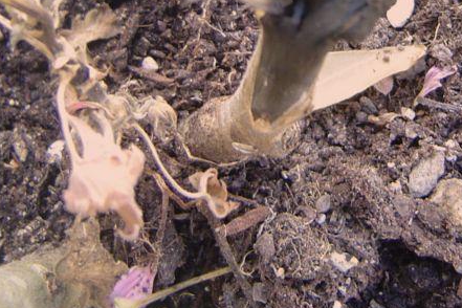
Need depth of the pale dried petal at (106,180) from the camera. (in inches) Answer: 6.5 inches
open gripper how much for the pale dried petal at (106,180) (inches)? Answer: 0.6 inches
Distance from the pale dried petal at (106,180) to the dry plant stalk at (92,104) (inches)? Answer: 1.0 inches
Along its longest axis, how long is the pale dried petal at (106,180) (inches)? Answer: 0.9 inches
